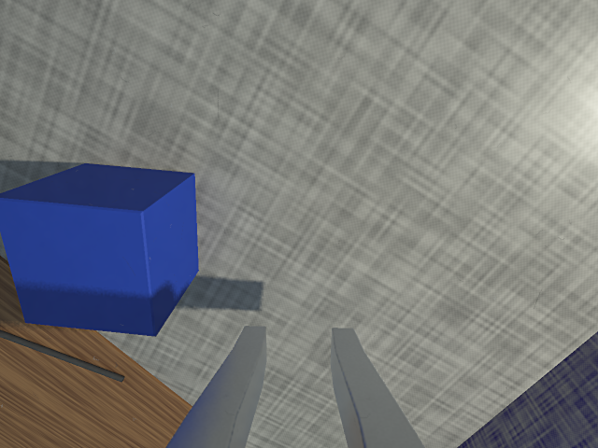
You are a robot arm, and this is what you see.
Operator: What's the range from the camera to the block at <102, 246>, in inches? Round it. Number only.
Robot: 5
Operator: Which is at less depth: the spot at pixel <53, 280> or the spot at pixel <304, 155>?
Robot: spot at pixel <53, 280>
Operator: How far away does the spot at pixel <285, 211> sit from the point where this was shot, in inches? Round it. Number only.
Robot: 6
